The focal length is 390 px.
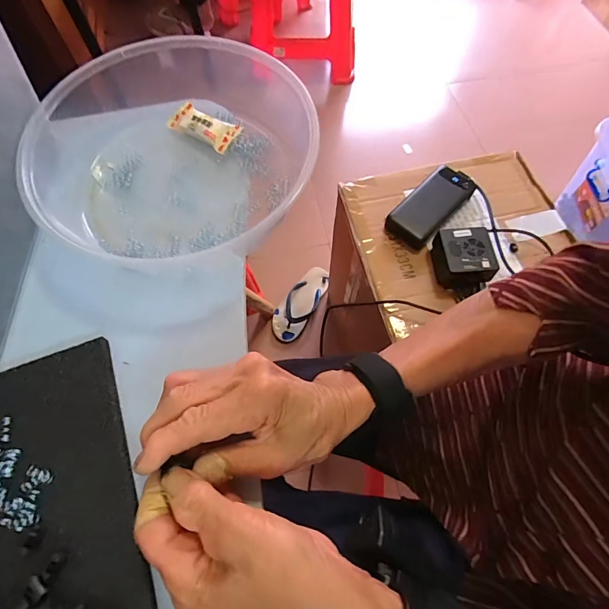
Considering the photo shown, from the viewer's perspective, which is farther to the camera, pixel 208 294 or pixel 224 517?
pixel 208 294

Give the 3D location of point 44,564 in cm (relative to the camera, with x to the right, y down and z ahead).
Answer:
(-15.6, 15.5, 22.9)

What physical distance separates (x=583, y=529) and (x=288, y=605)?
8.29 inches

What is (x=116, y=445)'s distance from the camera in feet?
0.871

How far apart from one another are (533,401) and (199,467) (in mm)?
305

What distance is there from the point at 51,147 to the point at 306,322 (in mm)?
740

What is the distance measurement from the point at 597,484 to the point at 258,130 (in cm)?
40.5

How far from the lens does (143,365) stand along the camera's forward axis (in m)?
0.296

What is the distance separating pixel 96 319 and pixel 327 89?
159.7 centimetres

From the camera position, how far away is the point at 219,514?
19.4 centimetres

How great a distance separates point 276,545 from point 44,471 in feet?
0.571

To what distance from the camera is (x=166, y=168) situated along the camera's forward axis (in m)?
0.361

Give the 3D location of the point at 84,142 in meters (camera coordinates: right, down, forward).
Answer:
(-0.217, -0.159, 0.379)

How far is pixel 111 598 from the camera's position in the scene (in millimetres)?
225

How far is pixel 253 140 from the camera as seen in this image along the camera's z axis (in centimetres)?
37.1

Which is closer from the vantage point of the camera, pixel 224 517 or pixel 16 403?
pixel 224 517

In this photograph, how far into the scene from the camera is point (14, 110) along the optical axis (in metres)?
0.305

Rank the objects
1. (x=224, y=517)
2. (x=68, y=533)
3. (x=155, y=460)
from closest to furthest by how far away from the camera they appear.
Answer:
(x=224, y=517) < (x=155, y=460) < (x=68, y=533)

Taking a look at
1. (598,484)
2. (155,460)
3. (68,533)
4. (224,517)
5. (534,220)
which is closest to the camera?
(224,517)

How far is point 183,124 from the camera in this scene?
1.221 feet

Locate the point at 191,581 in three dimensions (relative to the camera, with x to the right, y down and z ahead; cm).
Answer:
(-5.5, 13.5, 18.8)

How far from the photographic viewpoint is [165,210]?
1.140 feet

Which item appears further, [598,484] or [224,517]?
[598,484]
